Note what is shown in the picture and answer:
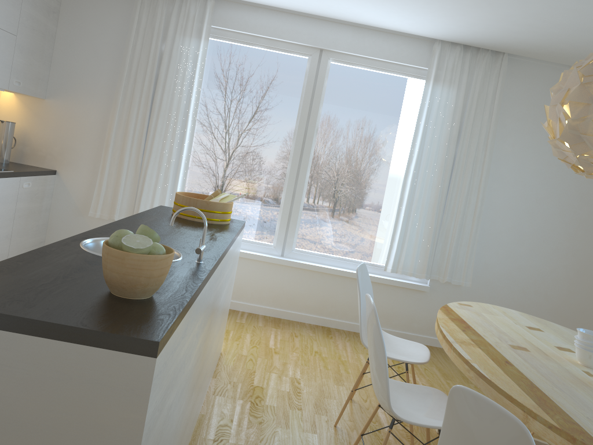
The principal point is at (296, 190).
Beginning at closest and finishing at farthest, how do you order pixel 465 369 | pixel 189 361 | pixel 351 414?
pixel 189 361
pixel 465 369
pixel 351 414

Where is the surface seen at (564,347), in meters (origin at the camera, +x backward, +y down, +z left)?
(-2.71, 0.83, -1.42)

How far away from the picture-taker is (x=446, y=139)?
14.8 feet

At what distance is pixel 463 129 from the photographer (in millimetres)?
4532

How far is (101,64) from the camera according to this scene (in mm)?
4528

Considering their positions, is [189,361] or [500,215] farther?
[500,215]

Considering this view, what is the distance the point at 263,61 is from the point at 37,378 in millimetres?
3806

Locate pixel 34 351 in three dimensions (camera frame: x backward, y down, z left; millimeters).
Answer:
(-1194, 376, 611)

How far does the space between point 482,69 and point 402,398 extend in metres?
3.16

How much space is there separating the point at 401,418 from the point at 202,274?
39.4 inches

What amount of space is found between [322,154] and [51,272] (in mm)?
3329

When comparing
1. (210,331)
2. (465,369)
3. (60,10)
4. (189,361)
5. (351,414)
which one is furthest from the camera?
(60,10)

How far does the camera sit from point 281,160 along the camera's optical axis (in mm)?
4689

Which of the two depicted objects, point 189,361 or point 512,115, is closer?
point 189,361

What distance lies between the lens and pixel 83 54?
14.8ft

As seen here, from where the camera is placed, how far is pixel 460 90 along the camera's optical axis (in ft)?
14.9

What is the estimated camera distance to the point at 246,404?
2.95 metres

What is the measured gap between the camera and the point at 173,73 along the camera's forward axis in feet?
14.7

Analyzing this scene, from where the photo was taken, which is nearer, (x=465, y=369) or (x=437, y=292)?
(x=465, y=369)

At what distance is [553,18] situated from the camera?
3.48 metres

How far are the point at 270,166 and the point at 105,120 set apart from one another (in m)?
1.52

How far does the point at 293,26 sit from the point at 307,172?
1301mm

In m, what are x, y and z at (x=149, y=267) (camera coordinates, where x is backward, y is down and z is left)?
(-1.43, 0.22, 0.41)
